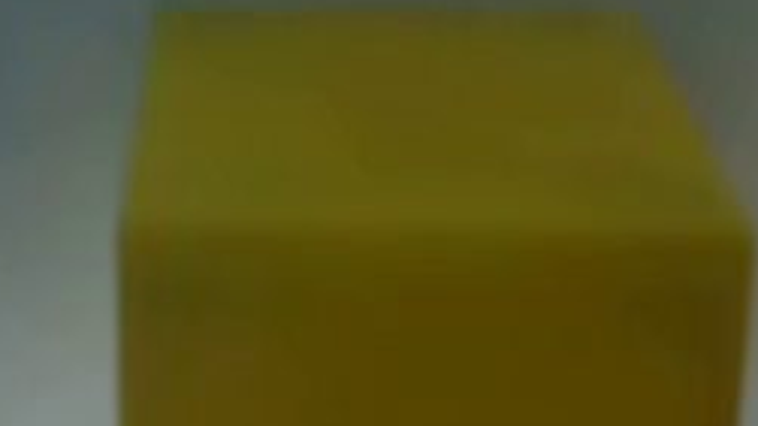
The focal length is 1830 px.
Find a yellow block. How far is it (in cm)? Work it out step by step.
Position in the image: (433, 324)
Edge pixels: (122, 350), (744, 350)
Size in pixels = 744 - 122 = 622 px
Real size ≈ 3.9 cm
Depth = focal length · real size / size in pixels = 1830 · 3.9 / 622 = 11.5 cm
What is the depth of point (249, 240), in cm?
11.4
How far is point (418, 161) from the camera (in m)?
0.122
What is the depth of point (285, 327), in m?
0.115
